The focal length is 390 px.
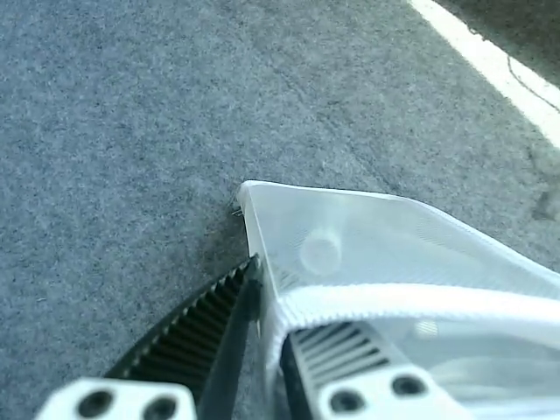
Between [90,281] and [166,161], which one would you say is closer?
[90,281]

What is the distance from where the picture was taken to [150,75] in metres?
0.332

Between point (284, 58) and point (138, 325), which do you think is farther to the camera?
point (284, 58)

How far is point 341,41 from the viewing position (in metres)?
0.353

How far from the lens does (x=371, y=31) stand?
35.8 cm

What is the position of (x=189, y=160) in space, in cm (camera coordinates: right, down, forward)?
(-7.0, -3.7, 30.8)

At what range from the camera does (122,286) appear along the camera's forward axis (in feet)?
0.895

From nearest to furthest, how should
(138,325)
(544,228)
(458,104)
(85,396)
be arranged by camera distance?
(85,396), (138,325), (544,228), (458,104)

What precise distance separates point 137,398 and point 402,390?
0.160ft

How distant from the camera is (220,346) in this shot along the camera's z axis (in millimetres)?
93

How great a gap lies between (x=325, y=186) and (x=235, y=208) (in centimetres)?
7.1

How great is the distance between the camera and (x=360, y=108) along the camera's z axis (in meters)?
0.329

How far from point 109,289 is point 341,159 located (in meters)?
0.194

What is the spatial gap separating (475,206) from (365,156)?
0.300 ft

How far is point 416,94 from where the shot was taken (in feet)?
1.104

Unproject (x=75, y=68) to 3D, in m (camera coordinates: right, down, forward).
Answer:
(-0.171, -0.117, 0.332)

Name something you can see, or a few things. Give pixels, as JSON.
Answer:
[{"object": "pouch", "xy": [367, 237]}]

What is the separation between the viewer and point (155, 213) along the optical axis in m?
0.292
